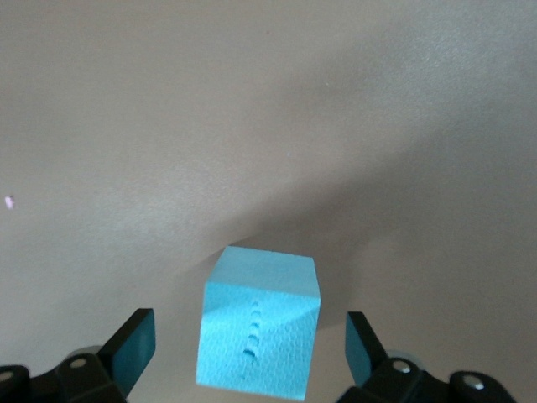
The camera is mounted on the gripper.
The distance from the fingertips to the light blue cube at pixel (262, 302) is 14 millimeters.
